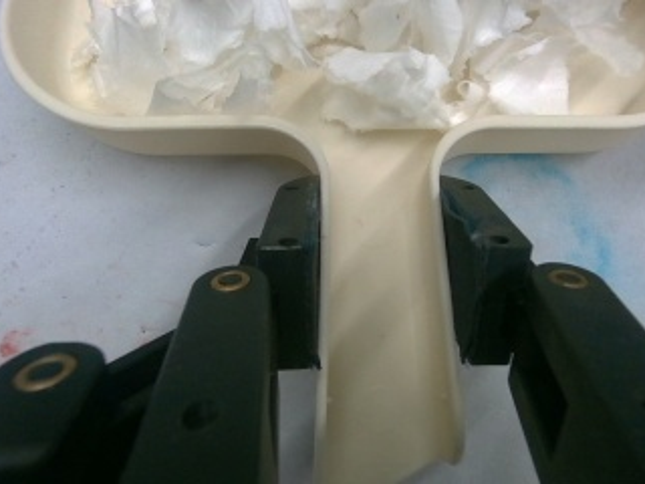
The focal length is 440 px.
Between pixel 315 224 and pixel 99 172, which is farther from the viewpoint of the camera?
pixel 99 172

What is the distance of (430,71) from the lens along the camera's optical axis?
94 mm

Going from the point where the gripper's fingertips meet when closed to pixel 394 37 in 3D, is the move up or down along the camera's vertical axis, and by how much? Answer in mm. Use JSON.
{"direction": "up", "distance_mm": 43}

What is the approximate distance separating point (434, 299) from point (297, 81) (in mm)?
60

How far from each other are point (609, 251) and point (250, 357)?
0.336 ft

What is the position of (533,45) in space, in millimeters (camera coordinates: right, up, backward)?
(49, 46, -99)

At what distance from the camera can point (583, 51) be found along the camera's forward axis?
10.2 cm

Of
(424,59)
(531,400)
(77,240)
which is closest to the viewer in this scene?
(531,400)

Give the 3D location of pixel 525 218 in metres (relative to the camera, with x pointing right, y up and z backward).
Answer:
(0.055, 0.006, -0.114)

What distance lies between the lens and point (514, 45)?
99 mm

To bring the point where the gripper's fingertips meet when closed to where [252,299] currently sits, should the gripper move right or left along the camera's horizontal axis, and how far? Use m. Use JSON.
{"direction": "left", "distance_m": 0.023}

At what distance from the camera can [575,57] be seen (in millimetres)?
102

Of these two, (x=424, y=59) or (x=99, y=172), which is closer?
(x=424, y=59)

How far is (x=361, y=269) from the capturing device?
97 millimetres

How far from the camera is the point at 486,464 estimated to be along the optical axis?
100 mm

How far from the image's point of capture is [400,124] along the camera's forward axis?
3.91 inches

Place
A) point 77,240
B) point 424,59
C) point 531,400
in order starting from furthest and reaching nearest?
point 77,240 → point 424,59 → point 531,400

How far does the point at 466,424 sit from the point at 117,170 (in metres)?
0.110

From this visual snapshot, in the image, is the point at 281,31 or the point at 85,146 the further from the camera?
the point at 85,146

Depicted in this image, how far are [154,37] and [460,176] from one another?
7.9cm

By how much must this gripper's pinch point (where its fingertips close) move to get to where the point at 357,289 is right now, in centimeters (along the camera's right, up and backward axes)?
(-0.4, -1.5, 1.1)

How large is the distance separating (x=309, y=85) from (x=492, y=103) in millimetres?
43

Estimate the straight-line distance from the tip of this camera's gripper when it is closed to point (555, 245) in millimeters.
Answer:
50

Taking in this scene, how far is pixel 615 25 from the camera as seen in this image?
10.5 centimetres

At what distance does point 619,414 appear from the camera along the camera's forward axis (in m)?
0.046

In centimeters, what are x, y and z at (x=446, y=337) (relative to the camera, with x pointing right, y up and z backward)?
(2.5, -2.0, -8.8)
